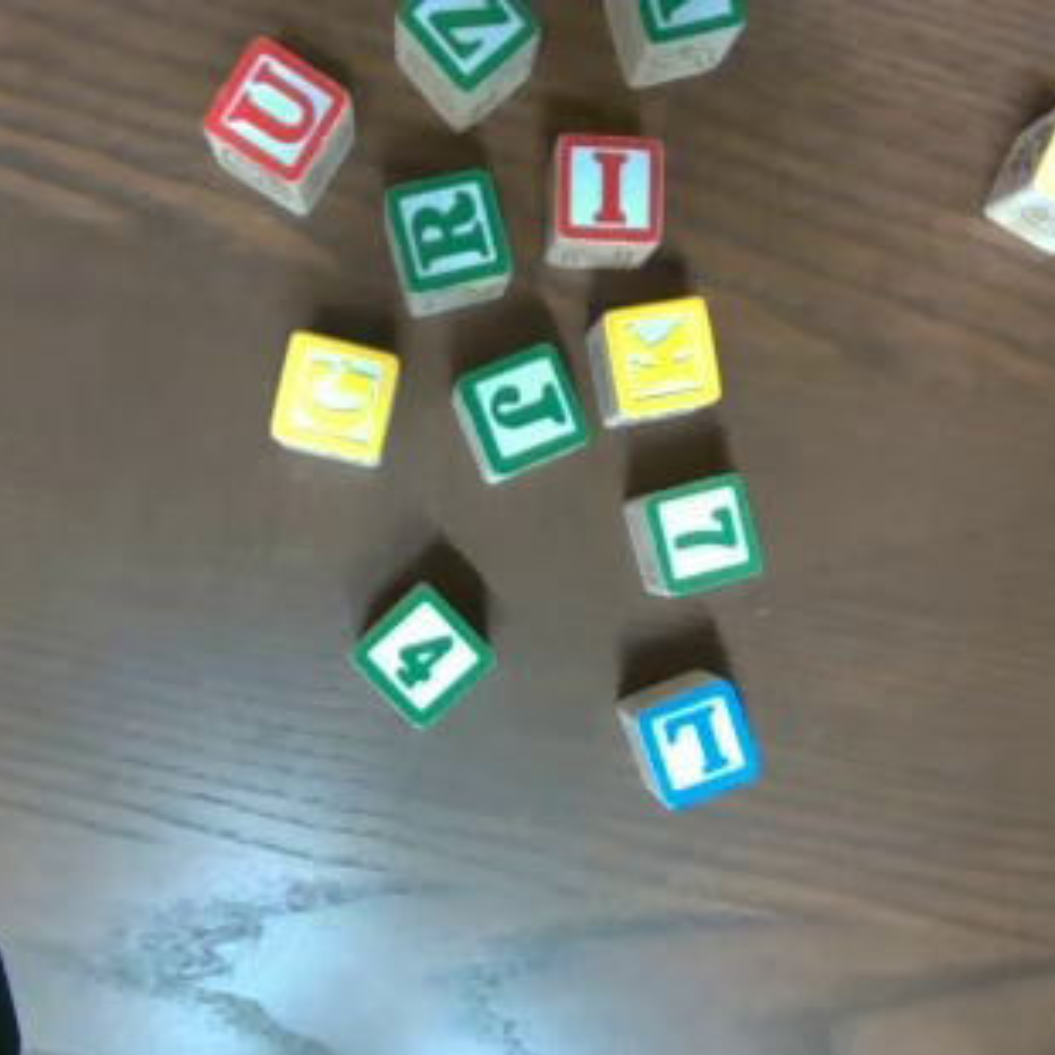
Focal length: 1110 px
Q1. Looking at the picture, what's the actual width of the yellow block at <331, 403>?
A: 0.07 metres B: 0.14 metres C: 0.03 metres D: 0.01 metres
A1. C

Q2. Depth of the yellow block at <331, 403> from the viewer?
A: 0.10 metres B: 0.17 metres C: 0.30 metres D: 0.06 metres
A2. C

